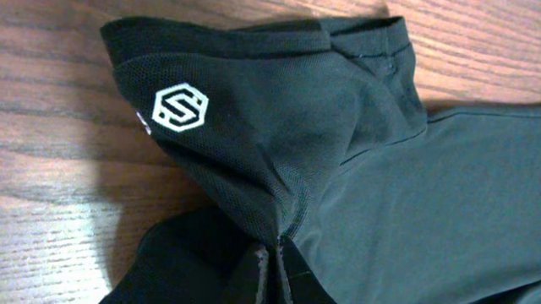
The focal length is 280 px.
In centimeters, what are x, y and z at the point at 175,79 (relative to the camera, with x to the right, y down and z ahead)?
(-4.0, -3.0, 11.2)

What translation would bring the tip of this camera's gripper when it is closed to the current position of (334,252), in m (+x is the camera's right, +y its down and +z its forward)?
(0.041, 0.031, 0.084)

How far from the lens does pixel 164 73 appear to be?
0.110 m

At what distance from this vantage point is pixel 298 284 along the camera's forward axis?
2.39 inches

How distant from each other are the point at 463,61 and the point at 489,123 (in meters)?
0.061

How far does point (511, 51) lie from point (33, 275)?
0.337 m

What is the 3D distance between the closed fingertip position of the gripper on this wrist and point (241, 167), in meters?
0.042

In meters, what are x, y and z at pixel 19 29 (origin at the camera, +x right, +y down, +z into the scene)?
(-0.091, -0.045, 0.098)

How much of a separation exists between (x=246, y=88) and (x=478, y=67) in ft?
0.611

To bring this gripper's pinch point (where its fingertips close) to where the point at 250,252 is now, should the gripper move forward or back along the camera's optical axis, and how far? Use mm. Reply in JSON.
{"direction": "back", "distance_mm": 18}

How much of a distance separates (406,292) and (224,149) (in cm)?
19.9

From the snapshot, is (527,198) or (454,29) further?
(527,198)

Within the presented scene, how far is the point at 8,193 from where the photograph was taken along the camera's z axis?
0.350 ft

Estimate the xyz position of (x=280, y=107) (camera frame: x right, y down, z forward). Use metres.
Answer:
(0.004, -0.023, 0.140)

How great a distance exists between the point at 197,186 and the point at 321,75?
0.086 metres

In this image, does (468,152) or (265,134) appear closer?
(265,134)

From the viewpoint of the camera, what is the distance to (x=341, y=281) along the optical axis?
0.188 m

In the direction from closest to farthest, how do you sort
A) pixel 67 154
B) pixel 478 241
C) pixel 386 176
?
pixel 67 154
pixel 386 176
pixel 478 241

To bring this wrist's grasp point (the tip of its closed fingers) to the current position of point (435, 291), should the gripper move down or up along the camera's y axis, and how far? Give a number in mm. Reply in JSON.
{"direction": "down", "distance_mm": 88}

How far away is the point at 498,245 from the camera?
0.866ft

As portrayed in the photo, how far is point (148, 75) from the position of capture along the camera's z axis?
0.107 m

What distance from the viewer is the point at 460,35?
19.0 cm

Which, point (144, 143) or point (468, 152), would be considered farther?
point (468, 152)

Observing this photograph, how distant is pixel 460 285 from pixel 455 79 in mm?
187

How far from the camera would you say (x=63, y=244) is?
0.387 ft

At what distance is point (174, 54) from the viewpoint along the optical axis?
110mm

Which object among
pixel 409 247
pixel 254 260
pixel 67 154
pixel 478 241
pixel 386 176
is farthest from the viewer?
pixel 478 241
